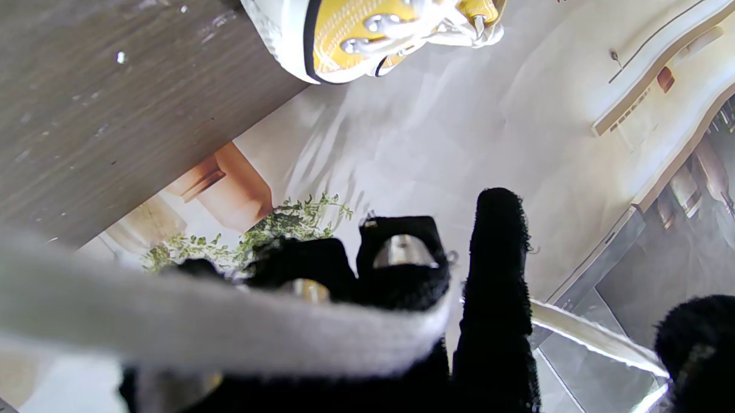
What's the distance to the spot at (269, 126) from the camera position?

45.7 centimeters

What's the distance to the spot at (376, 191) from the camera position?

52.3 centimeters

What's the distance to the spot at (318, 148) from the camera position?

48.6 centimeters

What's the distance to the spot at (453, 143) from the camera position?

54.6 centimeters

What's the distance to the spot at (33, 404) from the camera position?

38.8 centimeters

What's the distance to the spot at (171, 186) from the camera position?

42.4 centimeters

